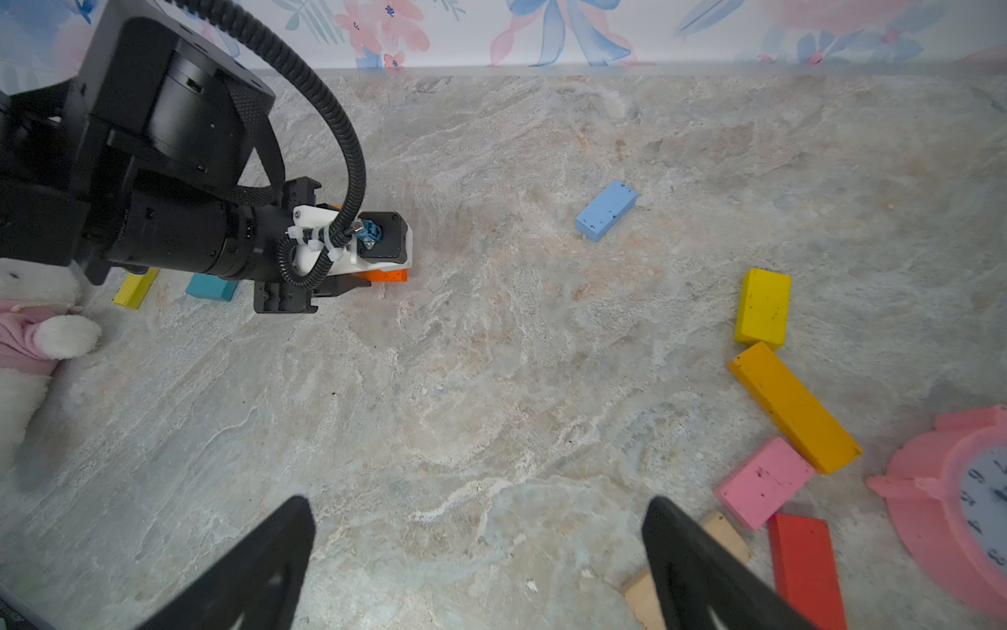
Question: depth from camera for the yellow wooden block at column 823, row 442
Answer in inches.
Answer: About 10.1 in.

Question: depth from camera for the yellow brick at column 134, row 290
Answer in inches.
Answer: About 18.2 in.

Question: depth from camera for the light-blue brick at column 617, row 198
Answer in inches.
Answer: About 14.5 in.

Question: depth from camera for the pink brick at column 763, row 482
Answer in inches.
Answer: About 10.1 in.

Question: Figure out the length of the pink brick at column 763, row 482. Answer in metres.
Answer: 0.064 m end to end.

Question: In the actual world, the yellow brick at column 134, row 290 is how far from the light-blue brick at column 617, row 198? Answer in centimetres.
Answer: Roughly 61.0 cm in a straight line.

